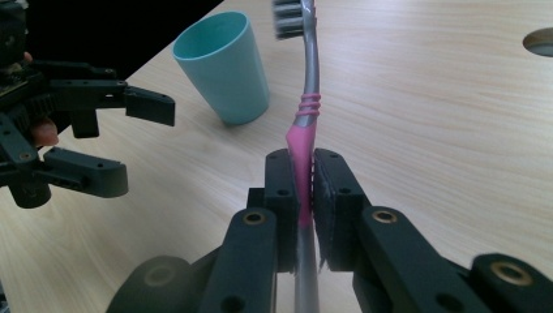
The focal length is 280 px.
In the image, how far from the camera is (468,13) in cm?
34.4

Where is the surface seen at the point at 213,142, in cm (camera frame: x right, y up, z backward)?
(-7.5, 1.6, -34.0)

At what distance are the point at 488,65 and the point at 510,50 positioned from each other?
3.1 cm

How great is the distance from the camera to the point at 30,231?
345mm

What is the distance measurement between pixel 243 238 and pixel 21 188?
0.25 metres

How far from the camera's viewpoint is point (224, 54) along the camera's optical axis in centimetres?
26.7

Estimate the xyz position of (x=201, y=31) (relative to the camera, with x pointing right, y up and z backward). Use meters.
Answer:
(-0.087, 0.145, -0.329)

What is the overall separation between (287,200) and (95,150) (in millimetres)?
426

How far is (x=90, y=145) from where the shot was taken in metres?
0.42

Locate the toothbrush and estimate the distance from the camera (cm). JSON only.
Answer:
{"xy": [307, 111], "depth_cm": 9.3}

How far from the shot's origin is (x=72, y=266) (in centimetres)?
29.0

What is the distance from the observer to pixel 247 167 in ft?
0.98

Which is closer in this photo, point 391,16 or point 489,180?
point 489,180

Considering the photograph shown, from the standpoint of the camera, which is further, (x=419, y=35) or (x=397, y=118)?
(x=419, y=35)

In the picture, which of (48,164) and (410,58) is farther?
(410,58)

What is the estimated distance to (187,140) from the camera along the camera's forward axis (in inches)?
14.10

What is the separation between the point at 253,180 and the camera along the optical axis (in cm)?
28.7

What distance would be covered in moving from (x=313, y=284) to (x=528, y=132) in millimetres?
254
